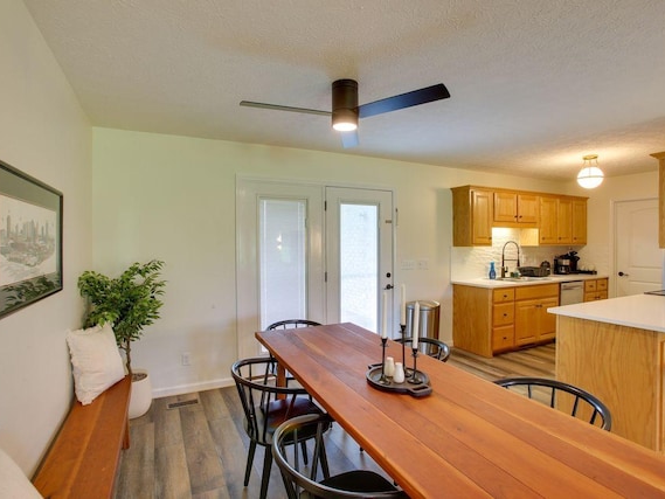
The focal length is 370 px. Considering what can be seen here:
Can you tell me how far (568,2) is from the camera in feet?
5.15

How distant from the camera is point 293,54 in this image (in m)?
1.94

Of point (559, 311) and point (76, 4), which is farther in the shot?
point (559, 311)

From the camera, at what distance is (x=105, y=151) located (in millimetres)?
3067

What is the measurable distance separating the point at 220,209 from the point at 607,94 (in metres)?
3.14

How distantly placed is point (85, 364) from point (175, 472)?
2.81 feet

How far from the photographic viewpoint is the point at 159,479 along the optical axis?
2.13 metres

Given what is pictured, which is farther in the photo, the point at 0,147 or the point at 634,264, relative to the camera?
the point at 634,264

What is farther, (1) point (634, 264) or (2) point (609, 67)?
(1) point (634, 264)

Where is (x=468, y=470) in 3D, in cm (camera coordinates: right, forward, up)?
(37, 103, -61)

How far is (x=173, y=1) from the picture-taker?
5.01 ft

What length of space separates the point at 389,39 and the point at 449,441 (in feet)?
5.79

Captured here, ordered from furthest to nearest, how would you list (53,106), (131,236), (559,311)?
(131,236), (559,311), (53,106)

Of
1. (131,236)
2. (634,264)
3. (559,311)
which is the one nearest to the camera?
(559,311)

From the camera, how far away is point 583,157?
4.32 meters

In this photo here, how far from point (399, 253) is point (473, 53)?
2762mm

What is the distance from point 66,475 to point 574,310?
10.1 feet

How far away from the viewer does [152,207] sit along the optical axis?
3.23 m

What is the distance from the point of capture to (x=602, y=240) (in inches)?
230

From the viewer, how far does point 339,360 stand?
6.52 ft

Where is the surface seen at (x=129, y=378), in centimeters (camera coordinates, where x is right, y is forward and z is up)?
(-143, 257, -91)

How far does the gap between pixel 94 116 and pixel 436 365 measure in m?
3.00

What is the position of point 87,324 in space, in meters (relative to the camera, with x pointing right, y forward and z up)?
(-1.78, 2.63, -0.54)
